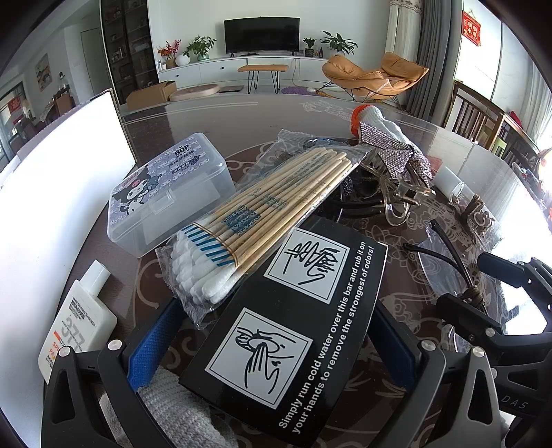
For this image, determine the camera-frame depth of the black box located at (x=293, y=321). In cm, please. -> Estimated at 8.4 centimetres.
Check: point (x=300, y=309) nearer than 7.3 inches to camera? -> yes
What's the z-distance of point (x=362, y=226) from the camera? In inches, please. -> Approximately 6.5 inches.
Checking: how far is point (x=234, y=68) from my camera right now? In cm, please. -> Roughly 193.3 centimetres from the viewpoint.
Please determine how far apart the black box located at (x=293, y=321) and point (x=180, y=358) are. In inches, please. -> Estimated: 3.0 inches.
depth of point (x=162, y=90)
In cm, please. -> I'd estimate 185.0 centimetres.
